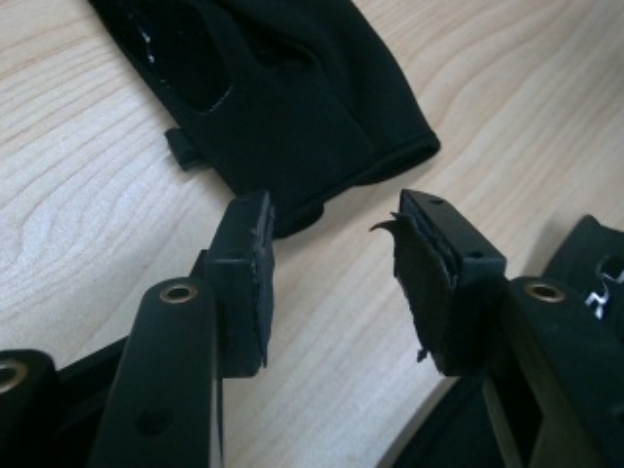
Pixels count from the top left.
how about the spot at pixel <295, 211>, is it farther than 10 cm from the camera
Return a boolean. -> True
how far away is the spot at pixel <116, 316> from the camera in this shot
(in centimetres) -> 12.6 cm
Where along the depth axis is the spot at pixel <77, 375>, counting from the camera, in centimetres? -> 6.7 cm
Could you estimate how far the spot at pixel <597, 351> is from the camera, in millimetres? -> 61 mm
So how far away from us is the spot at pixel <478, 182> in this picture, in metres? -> 0.183 m
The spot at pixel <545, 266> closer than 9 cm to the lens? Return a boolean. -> False
